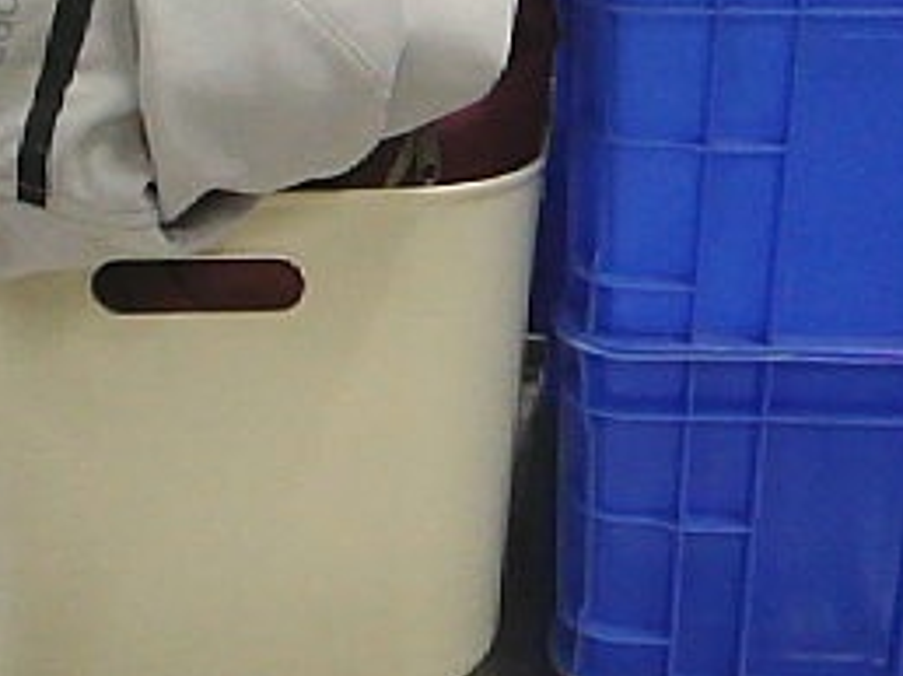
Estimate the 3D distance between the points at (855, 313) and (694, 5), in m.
0.133
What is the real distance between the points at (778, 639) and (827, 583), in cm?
3.1
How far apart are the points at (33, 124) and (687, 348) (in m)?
0.262
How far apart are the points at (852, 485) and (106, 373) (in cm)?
29.2
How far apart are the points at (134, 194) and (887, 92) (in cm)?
27.0
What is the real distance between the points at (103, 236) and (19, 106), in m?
0.046
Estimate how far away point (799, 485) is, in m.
0.677
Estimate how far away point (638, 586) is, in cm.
70.2
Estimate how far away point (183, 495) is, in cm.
66.4
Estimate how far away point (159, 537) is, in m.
0.673
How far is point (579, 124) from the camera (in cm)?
64.8
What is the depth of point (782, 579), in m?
0.697
